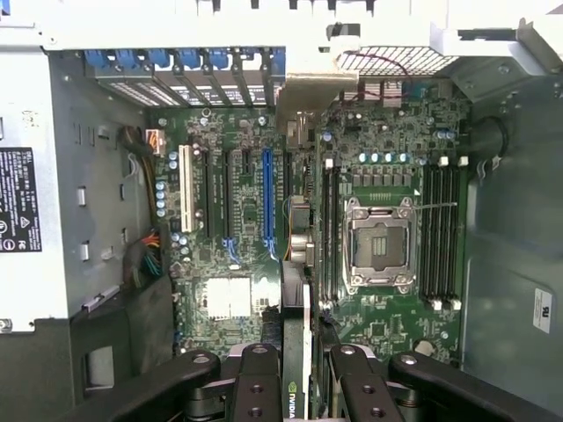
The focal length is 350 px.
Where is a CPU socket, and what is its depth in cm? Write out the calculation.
Position in the image: (378, 233)
Opposite edges: (378, 206), (379, 286)
Size in pixels = √((379 − 378)² + (286 − 206)²) = 80 px
Real size ≈ 8.4 cm
Depth = focal length × real size / size in pixels = 350 × 8.4 / 80 = 36.8 cm
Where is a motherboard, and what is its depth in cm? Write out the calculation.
Position in the image: (370, 193)
Opposite edges: (158, 216), (464, 223)
Size in pixels = √((464 − 158)² + (223 − 216)²) = 306 px
Real size ≈ 31.8 cm
Depth = focal length × real size / size in pixels = 350 × 31.8 / 306 = 36.4 cm
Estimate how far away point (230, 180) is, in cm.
35.4
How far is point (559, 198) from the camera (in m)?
0.234
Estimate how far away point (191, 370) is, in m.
0.093
